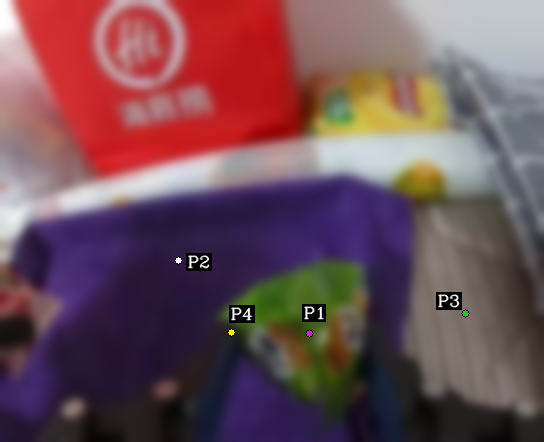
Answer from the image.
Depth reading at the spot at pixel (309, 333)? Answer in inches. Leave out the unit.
3.7
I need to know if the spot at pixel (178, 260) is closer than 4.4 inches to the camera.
no
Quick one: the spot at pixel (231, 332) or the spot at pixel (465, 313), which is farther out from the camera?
spot at pixel (465, 313)
